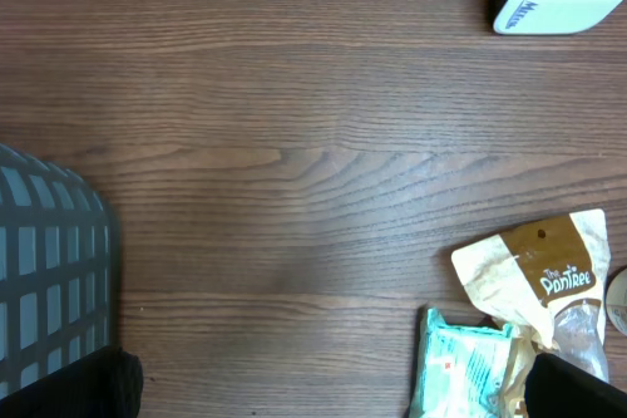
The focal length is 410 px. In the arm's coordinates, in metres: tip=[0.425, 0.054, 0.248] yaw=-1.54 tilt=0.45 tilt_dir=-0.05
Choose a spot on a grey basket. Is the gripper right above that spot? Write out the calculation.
Grey basket: pixel (21, 226)
Going straight down, the gripper lands at: (315, 265)
Gap right in the image ≈ -0.146 m
Gap up in the image ≈ 0.033 m
Image right, in the arm's axes = (cos(yaw), sin(yaw)) = (cos(-1.54), sin(-1.54)) = (0.031, -1.000)
Image up, in the arm's axes = (-sin(yaw), cos(yaw)) = (1.000, 0.031)
Move = gap right × image right + gap up × image up = -0.146 × (0.031, -1.000) + 0.033 × (1.000, 0.031) = (0.028, 0.147) m
Goal = tip + move = (0.425, 0.054) + (0.028, 0.147) = (0.453, 0.201) m
Distance to move = √(0.028² + 0.147²) = 0.150 m
Lined up (within 0.02 m)? 0.150 ≥ 0.02, so no
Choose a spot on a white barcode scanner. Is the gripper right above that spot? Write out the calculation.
White barcode scanner: pixel (512, 19)
Going straight down, the gripper lands at: (315, 265)
Gap right in the image ≈ 0.152 m
Gap up in the image ≈ 0.198 m
Image right, in the arm's axes = (cos(yaw), sin(yaw)) = (cos(-1.54), sin(-1.54)) = (0.031, -1.000)
Image up, in the arm's axes = (-sin(yaw), cos(yaw)) = (1.000, 0.031)
Move = gap right × image right + gap up × image up = 0.152 × (0.031, -1.000) + 0.198 × (1.000, 0.031) = (0.203, -0.146) m
Goal = tip + move = (0.425, 0.054) + (0.203, -0.146) = (0.628, -0.092) m
Distance to move = √(0.203² + (-0.146)²) = 0.250 m
Lined up (within 0.02 m)? 0.250 ≥ 0.02, so no
